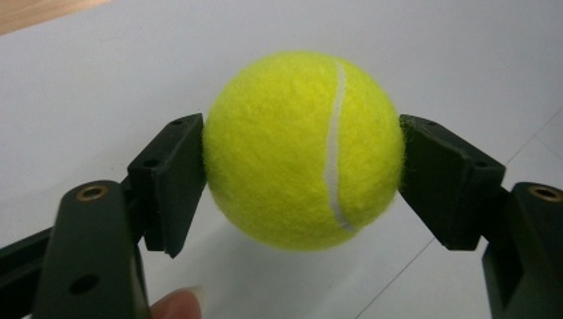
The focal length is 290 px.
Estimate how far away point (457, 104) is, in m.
0.238
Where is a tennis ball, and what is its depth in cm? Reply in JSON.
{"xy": [303, 145], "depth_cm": 8.5}
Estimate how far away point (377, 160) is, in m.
0.089
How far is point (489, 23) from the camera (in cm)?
29.2
